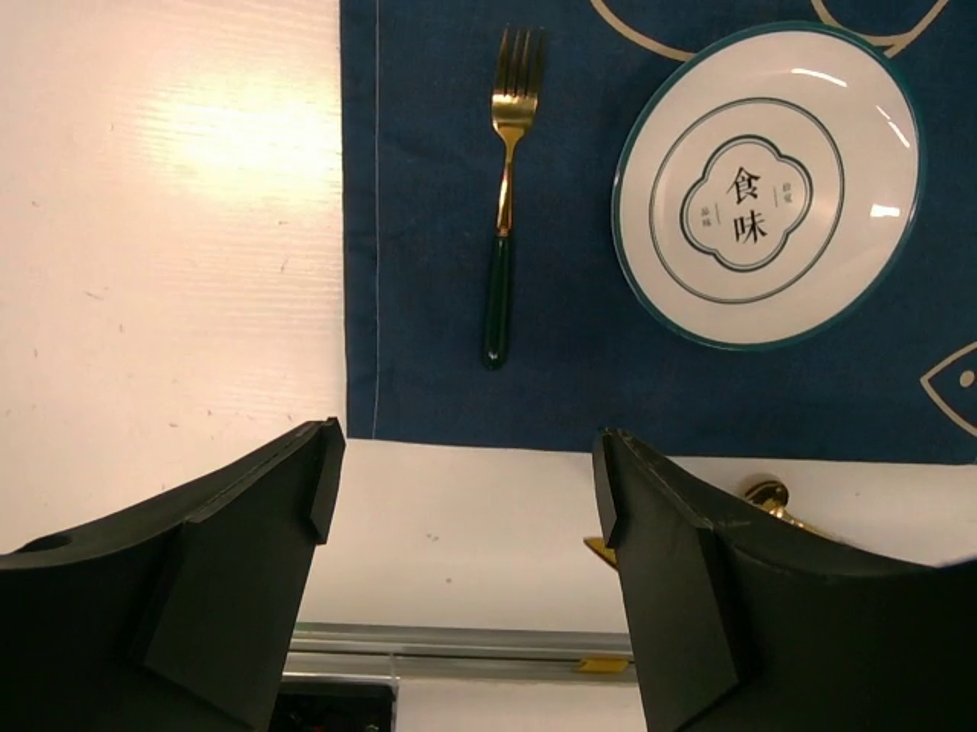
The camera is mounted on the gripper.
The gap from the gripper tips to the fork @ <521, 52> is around two hundred fifty-five millimetres.
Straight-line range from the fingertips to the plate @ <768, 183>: two hundred ninety-two millimetres.
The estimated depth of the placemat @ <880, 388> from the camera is four hundred four millimetres.
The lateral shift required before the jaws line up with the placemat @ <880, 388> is two hundred seventy-one millimetres right.
